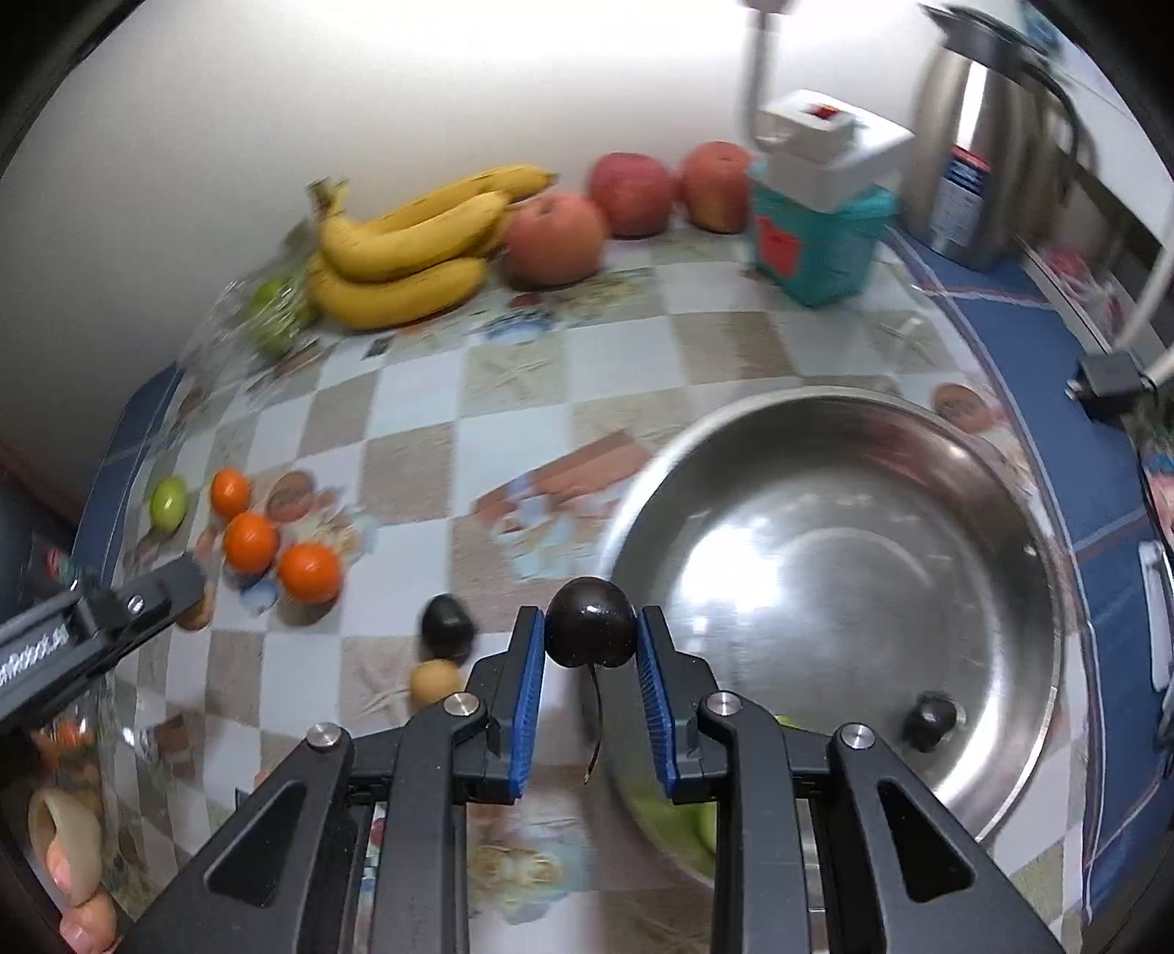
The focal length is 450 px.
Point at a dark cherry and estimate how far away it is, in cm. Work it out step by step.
Location: (591, 632)
Endpoints: (591, 577), (591, 666)
Size in the image = 666 − 577 = 89 px
Physical size ≈ 2.5 cm
Distance = focal length × physical size ÷ size in the image = 450 × 2.5 ÷ 89 = 12.6 cm
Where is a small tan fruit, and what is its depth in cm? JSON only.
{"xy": [435, 681], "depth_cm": 17.1}
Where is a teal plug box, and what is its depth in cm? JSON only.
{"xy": [815, 235], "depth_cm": 20.4}
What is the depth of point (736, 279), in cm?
27.4
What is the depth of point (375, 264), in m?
0.273
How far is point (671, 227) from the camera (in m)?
0.318
